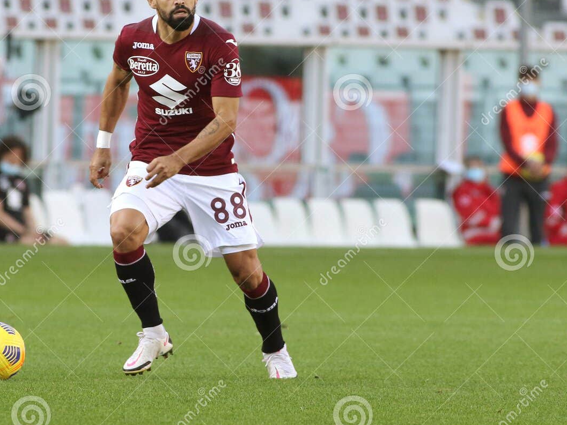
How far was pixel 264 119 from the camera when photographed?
22.6m

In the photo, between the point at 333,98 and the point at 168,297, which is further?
the point at 333,98

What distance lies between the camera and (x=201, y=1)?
2275cm

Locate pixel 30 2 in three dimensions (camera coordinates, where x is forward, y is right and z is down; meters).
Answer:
(22.16, -4.09, -3.39)

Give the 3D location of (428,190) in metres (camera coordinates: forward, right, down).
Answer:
(21.72, 2.29, -0.35)

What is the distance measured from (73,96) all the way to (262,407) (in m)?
16.3

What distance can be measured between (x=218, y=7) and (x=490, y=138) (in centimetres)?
512

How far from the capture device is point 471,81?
23563 millimetres

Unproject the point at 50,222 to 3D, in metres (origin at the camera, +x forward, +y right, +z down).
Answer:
(18.84, -3.20, 0.13)

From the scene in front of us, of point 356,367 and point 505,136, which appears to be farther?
point 505,136

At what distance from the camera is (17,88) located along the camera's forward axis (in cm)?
2115

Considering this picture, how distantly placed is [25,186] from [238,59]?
11319mm

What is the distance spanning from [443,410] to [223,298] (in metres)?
6.34

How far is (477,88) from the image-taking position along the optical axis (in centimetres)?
2357

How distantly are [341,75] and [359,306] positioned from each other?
11458 millimetres

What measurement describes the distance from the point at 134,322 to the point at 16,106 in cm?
1162

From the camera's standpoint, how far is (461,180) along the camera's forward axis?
2117 cm

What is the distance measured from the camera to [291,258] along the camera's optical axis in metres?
17.2

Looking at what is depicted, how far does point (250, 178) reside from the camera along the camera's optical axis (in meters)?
21.1

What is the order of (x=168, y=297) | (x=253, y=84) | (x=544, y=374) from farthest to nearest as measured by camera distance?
(x=253, y=84) → (x=168, y=297) → (x=544, y=374)

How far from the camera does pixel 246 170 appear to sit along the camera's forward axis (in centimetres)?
2116

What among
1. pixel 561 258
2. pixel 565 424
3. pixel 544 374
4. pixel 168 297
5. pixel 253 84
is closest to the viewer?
pixel 565 424
